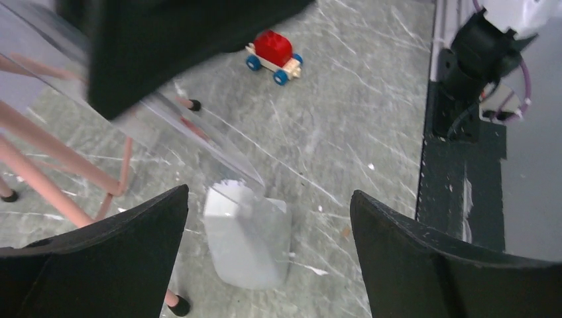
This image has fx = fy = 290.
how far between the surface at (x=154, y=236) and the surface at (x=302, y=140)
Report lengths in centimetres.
38.0
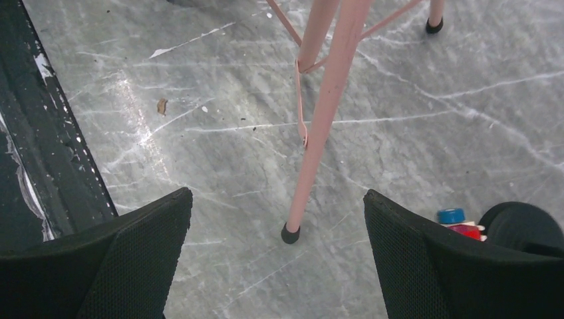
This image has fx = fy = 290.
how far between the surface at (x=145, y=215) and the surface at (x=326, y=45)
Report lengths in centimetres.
31.7
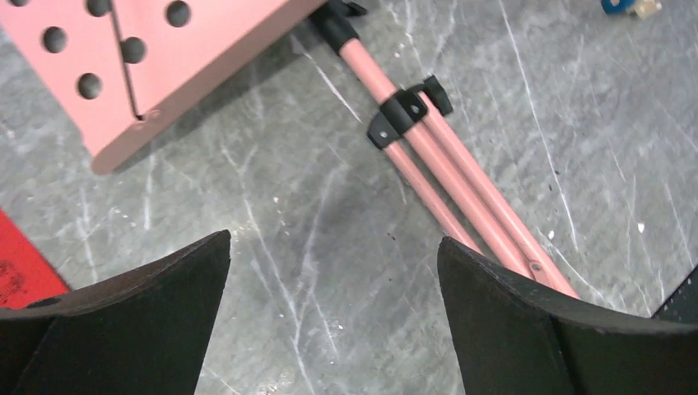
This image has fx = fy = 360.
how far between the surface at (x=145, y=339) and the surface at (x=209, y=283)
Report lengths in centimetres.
4.0
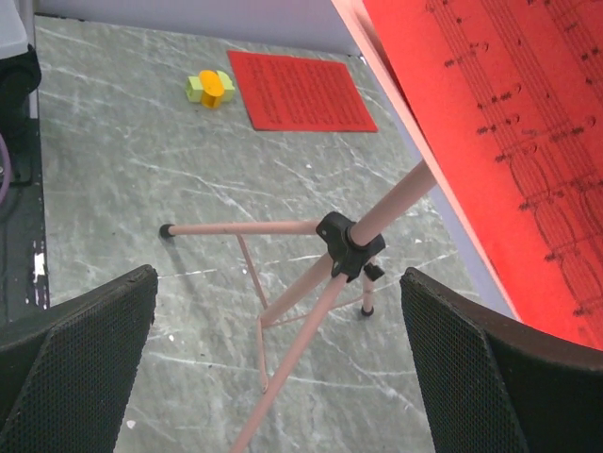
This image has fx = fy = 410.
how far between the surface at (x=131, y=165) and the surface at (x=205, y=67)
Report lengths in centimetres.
28.2
